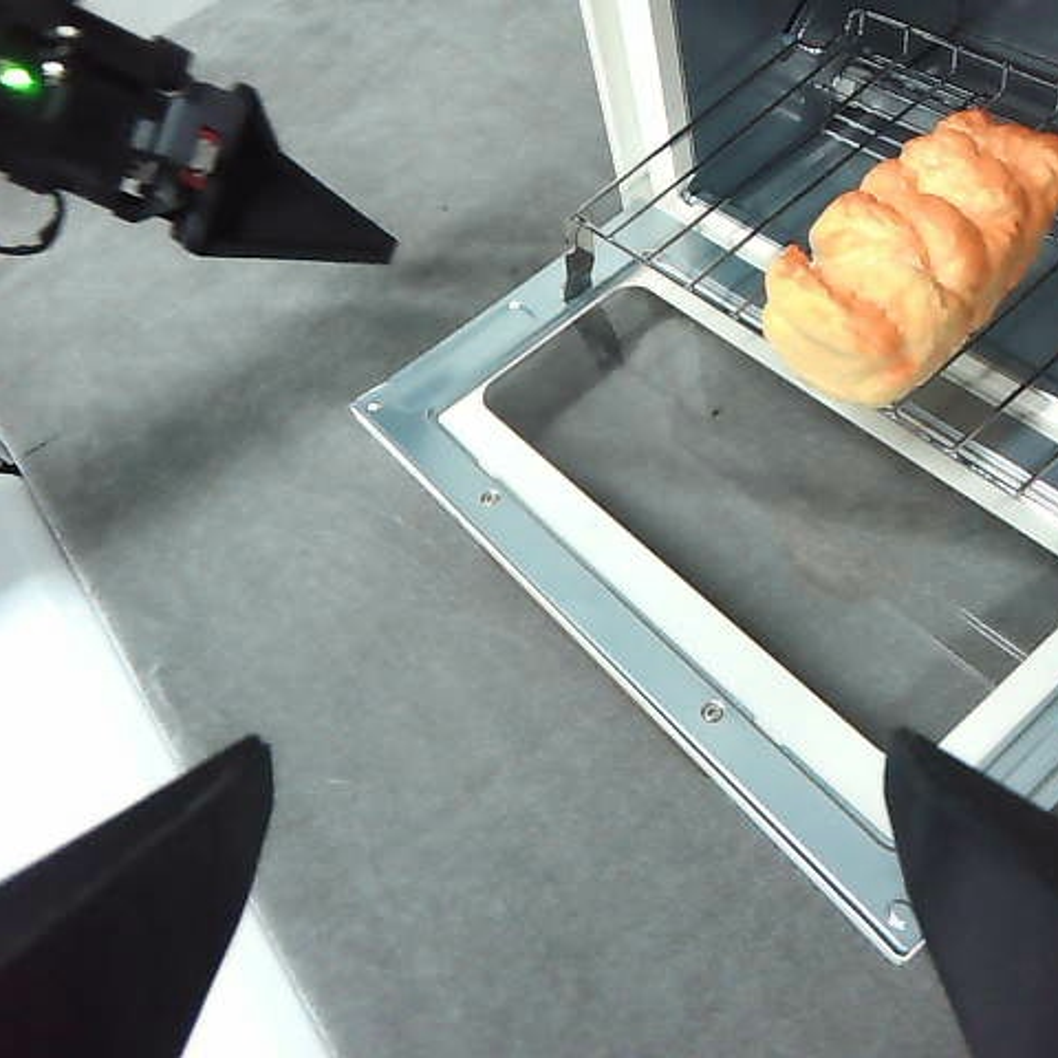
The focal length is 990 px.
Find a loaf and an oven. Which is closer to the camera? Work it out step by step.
Loaf: pixel (915, 258), depth ≈ 28.9 cm
Oven: pixel (988, 563), depth ≈ 36.3 cm
Comparison: 28.9 < 36.3
Closer: loaf
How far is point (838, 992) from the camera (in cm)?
29.5
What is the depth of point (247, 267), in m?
0.555
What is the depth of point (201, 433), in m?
0.487
